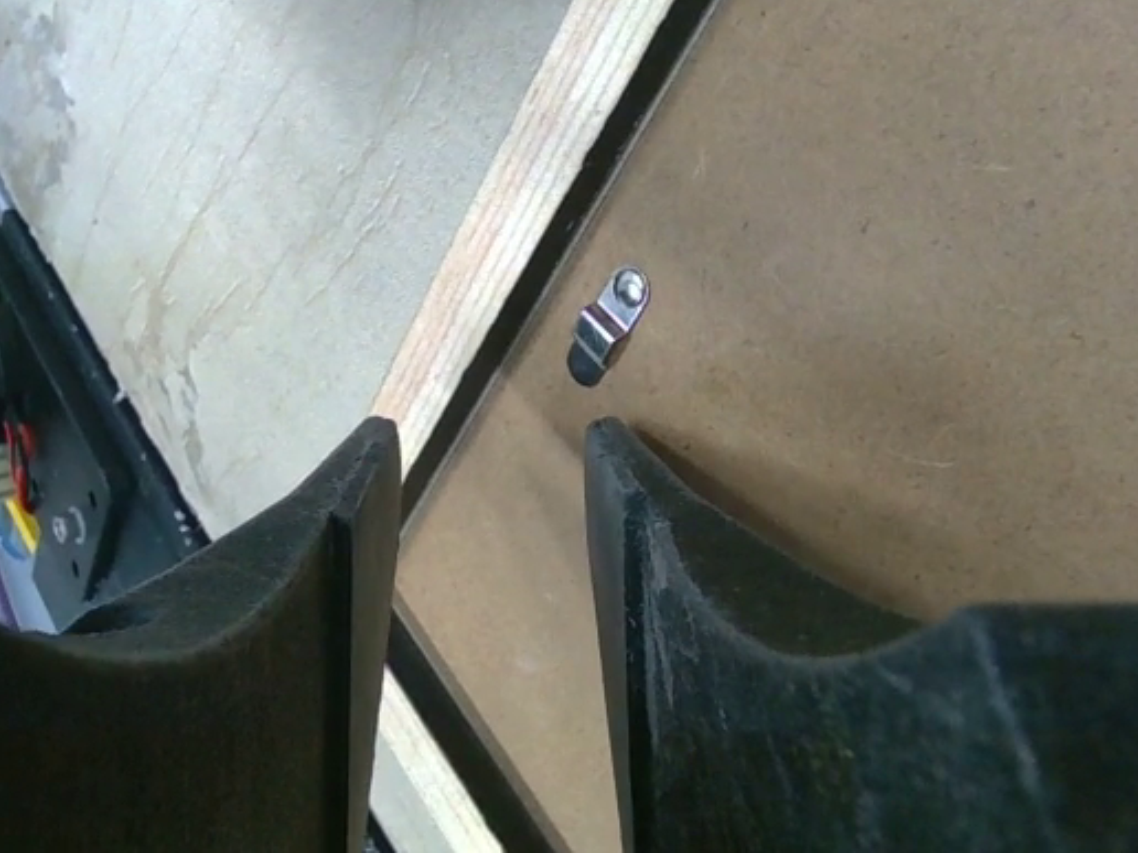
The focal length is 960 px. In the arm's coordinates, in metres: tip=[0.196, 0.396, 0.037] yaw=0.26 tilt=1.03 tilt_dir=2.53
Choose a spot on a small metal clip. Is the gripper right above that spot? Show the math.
Small metal clip: at (612, 314)
Spot straight below the gripper: (561, 420)
Offset right in the picture ≈ 0.011 m
Offset up in the picture ≈ 0.020 m
Picture right, in the arm's axes = (cos(yaw), sin(yaw)) = (cos(0.26), sin(0.26)) = (0.966, 0.257)
Picture up, in the arm's axes = (-sin(yaw), cos(yaw)) = (-0.257, 0.966)
Move = offset right * picture right + offset up * picture up = 0.011 * (0.966, 0.257) + 0.020 * (-0.257, 0.966) = (0.005, 0.022) m
New position = tip + move = (0.196, 0.396) + (0.005, 0.022) = (0.201, 0.418) m
Distance to move = sqrt(0.005^2 + 0.022^2) = 0.023 m
Lined up (within 0.02 m)? 0.023 >= 0.02, so no
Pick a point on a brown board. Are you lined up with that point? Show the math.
Brown board: at (1013, 203)
Spot straight below the gripper: (561, 420)
Offset right in the picture ≈ 0.068 m
Offset up in the picture ≈ 0.038 m
Picture right, in the arm's axes = (cos(yaw), sin(yaw)) = (cos(0.26), sin(0.26)) = (0.966, 0.257)
Picture up, in the arm's axes = (-sin(yaw), cos(yaw)) = (-0.257, 0.966)
Move = offset right * picture right + offset up * picture up = 0.068 * (0.966, 0.257) + 0.038 * (-0.257, 0.966) = (0.056, 0.054) m
New position = tip + move = (0.196, 0.396) + (0.056, 0.054) = (0.252, 0.450) m
Distance to move = sqrt(0.056^2 + 0.054^2) = 0.078 m
Lined up (within 0.02 m)? 0.078 >= 0.02, so no
